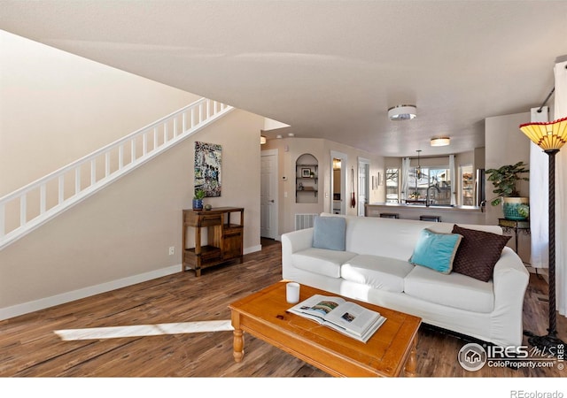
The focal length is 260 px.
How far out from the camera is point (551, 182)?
81.7 inches

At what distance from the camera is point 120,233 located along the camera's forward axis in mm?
3260

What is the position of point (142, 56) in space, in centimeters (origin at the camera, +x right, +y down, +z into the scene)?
(-121, -123, 227)

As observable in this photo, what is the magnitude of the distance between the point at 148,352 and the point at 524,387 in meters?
2.41

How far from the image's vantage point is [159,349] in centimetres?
200

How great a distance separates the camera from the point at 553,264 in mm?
1973

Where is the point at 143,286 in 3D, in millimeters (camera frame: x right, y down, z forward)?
(-1747, 1092, 3316)

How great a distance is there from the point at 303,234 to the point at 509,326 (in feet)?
6.52

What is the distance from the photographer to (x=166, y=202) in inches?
146

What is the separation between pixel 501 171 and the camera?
148 inches

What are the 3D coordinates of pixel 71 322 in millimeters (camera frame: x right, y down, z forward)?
(-1933, 1126, 2414)

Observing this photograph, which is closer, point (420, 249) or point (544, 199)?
point (420, 249)

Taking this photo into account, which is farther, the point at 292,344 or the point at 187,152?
the point at 187,152

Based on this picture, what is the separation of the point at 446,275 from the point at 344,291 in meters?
0.92

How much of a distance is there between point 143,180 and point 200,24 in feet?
7.44

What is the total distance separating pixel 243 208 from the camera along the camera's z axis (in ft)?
14.4

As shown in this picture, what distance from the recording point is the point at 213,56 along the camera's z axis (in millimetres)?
2277

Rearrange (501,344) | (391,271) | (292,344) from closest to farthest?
(292,344) < (501,344) < (391,271)

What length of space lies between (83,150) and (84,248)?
3.92ft

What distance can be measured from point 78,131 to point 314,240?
3167 mm

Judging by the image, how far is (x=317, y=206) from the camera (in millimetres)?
6051

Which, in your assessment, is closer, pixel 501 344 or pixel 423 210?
pixel 501 344

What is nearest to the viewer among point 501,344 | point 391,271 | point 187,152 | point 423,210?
point 501,344
